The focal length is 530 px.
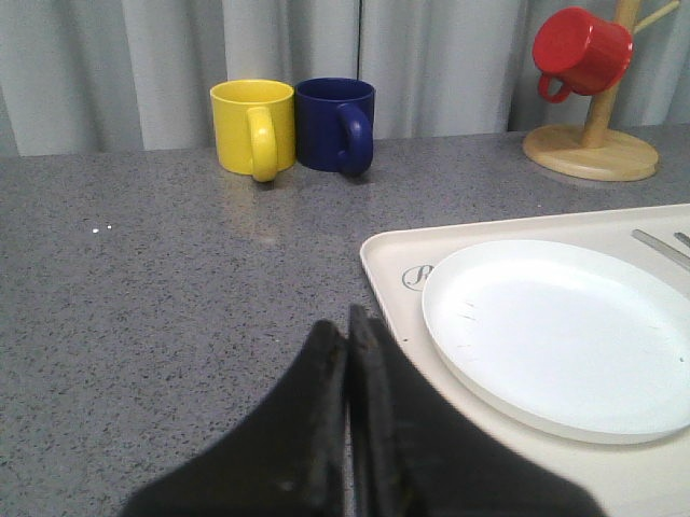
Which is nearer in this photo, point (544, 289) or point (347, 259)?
point (544, 289)

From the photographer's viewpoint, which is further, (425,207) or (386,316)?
(425,207)

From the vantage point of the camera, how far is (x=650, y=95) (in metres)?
0.715

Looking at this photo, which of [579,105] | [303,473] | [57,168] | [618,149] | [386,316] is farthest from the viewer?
[579,105]

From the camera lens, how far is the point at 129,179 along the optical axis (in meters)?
0.558

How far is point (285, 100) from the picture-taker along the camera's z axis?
0.550 m

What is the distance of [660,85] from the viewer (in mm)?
706

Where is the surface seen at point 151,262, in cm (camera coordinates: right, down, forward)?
(-15.7, 2.2, 42.8)

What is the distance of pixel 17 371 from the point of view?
0.326 m

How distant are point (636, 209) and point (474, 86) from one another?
0.252m

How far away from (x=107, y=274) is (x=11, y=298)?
6.5cm

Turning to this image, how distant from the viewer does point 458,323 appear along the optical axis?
1.206ft

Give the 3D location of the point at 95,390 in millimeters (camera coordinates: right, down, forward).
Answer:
(-148, 92, 314)

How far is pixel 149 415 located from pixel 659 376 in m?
0.305

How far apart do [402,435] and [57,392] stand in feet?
1.000

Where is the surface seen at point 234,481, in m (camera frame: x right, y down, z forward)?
(-0.013, 0.028, 0.061)

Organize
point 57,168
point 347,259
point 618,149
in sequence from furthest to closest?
1. point 618,149
2. point 57,168
3. point 347,259

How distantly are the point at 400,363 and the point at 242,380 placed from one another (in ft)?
0.811

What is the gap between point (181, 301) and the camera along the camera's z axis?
386 mm

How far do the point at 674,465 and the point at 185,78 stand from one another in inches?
22.18

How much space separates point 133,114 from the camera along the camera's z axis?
62.1 centimetres

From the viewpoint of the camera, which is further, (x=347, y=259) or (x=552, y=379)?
(x=347, y=259)

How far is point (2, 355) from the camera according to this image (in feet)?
1.104
